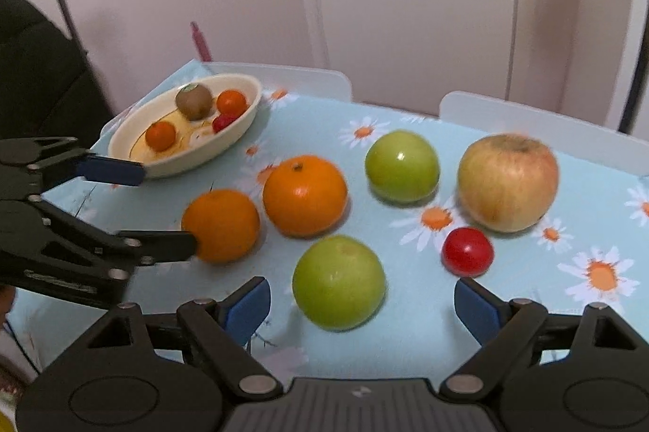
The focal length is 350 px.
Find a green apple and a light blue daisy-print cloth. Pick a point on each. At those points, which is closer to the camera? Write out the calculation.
Green apple: at (337, 278), depth ~ 18.0 cm
Light blue daisy-print cloth: at (634, 244), depth ~ 21.5 cm
Comparison: 18.0 < 21.5
Answer: green apple
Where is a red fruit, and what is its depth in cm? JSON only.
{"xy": [466, 252], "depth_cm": 21.0}
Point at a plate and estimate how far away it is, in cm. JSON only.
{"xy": [206, 142], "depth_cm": 30.9}
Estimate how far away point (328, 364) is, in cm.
18.6
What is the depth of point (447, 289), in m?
0.217
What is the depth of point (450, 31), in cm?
109.9
